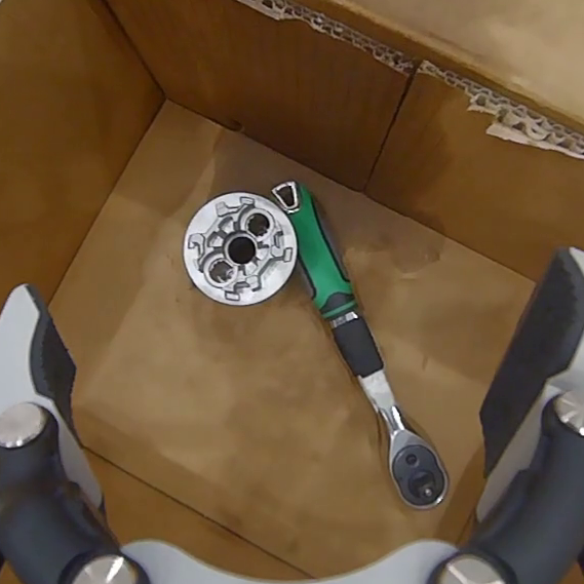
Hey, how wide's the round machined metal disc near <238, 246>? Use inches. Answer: 2.3
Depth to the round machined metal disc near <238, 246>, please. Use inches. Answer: 10.3
